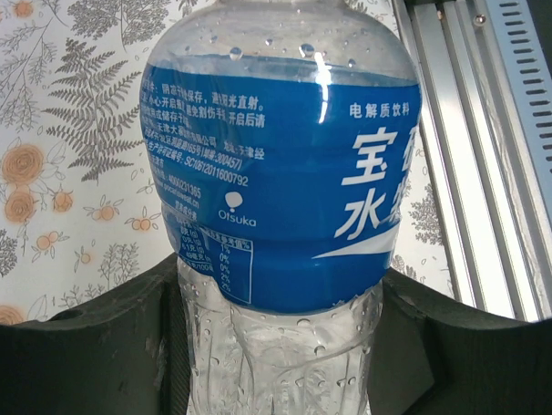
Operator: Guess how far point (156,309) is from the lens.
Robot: 8.9 cm
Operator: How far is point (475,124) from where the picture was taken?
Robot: 32.7 cm
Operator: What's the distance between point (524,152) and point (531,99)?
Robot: 5.4 cm
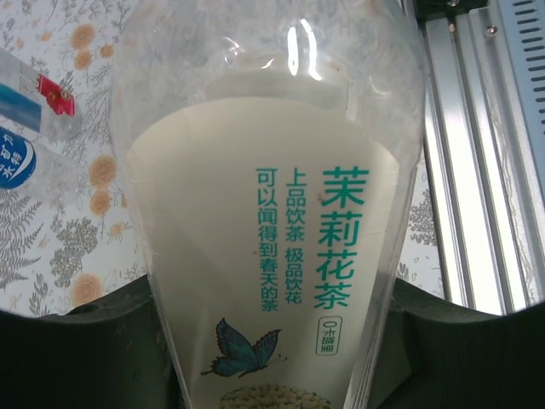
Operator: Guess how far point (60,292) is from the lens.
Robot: 39.0 cm
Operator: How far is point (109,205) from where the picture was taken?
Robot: 40.0 cm
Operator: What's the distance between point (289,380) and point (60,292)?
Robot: 40.8 cm
